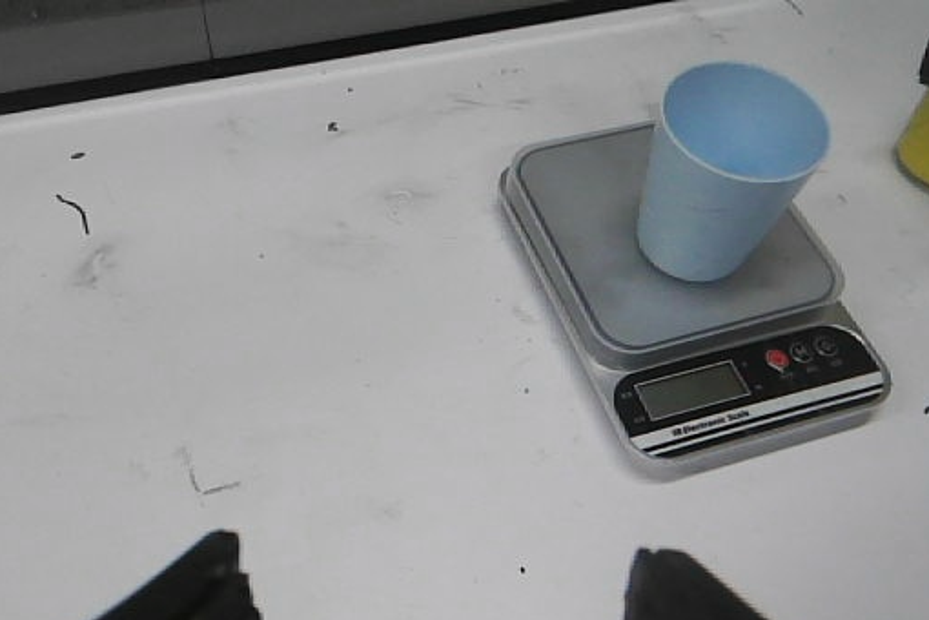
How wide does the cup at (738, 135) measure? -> I'd say 7.0 cm.
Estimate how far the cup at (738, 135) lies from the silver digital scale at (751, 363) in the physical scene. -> Estimated: 11.1 cm.
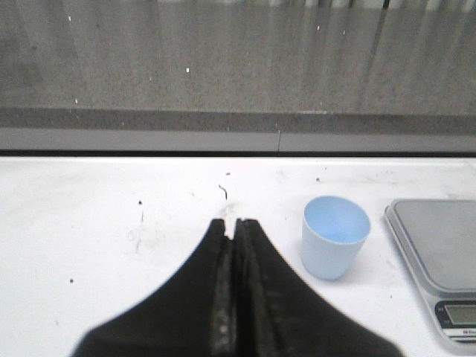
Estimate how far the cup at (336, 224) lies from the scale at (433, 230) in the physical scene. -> Estimated: 12.3 cm.
